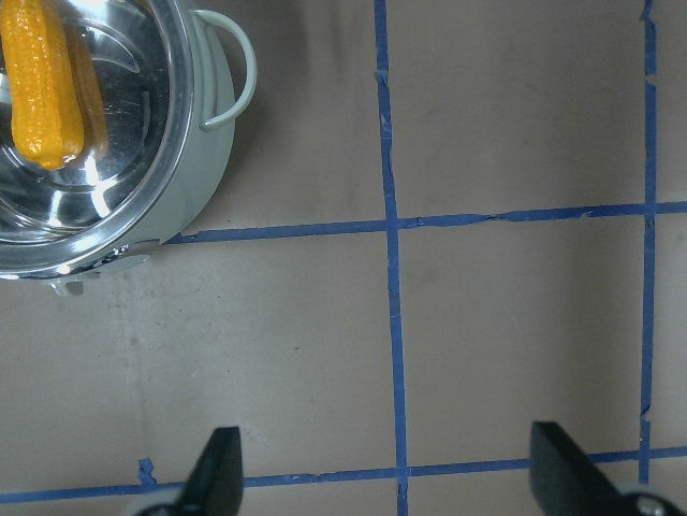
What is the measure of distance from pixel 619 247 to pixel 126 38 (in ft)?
1.504

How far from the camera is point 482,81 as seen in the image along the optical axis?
43.3 centimetres

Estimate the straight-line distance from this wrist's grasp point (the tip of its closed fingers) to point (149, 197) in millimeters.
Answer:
227

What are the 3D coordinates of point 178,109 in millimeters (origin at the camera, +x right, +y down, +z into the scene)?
(-106, -90, 306)

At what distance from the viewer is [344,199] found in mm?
444

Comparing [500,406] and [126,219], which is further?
[500,406]

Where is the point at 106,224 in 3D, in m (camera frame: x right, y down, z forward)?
(-0.155, -0.019, 0.316)

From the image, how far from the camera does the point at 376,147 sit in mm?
439

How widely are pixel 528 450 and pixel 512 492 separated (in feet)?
0.148

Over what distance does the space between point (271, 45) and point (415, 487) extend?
16.83 inches

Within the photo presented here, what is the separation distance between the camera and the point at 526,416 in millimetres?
471

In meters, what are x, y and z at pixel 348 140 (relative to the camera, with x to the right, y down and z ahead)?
(-0.002, -0.101, 0.438)

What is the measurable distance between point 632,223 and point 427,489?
1.033 ft

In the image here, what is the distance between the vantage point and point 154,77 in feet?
1.277

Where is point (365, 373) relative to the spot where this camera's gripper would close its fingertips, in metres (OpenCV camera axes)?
(0.004, 0.051, 0.303)

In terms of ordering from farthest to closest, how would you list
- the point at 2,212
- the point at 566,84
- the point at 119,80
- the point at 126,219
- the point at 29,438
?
1. the point at 29,438
2. the point at 566,84
3. the point at 119,80
4. the point at 2,212
5. the point at 126,219

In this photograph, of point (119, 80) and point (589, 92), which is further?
point (589, 92)

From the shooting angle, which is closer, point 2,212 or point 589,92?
point 2,212

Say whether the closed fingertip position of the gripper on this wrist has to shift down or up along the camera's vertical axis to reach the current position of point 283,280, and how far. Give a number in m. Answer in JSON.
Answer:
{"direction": "up", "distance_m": 0.037}

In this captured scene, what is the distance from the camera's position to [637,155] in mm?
444

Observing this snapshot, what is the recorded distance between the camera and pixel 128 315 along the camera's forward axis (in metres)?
0.452

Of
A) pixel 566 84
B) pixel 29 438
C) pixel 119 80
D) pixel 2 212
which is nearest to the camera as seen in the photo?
pixel 2 212

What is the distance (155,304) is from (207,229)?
0.085 metres

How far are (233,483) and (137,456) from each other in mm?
395

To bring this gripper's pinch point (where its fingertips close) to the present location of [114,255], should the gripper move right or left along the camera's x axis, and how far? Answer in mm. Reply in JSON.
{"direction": "left", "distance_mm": 170}

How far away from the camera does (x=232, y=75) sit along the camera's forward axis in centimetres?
42.2

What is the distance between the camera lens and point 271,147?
43.7 centimetres
